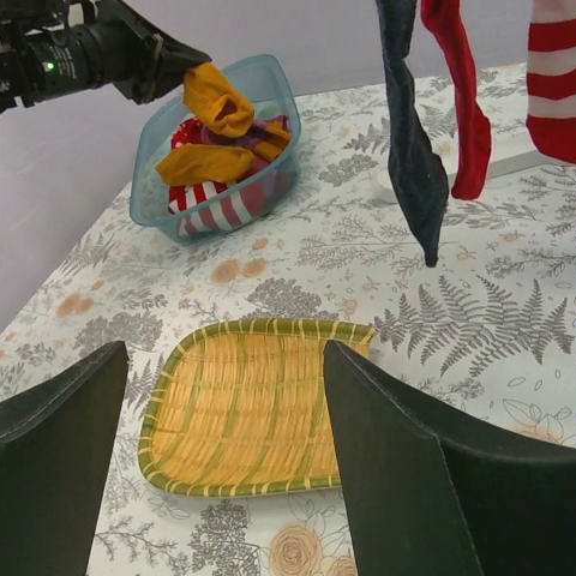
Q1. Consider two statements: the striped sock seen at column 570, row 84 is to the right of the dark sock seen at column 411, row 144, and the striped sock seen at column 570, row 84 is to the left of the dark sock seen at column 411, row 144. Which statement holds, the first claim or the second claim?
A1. The first claim.

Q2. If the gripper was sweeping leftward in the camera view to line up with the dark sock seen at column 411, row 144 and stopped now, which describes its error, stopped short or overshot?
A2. Overshot.

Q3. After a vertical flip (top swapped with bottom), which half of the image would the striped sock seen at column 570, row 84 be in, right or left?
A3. Right.

